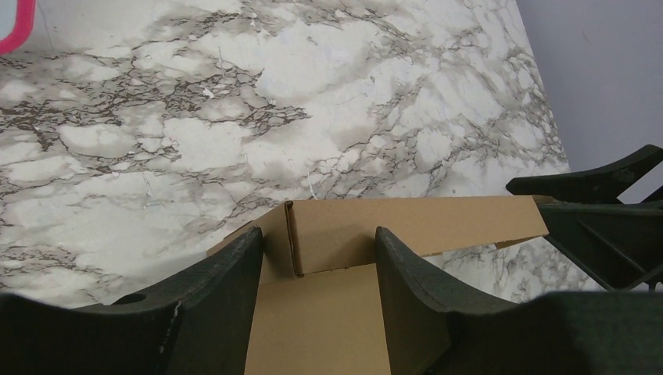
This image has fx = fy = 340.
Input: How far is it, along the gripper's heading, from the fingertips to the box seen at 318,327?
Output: 0.4 in
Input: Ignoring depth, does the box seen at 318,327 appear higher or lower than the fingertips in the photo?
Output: lower
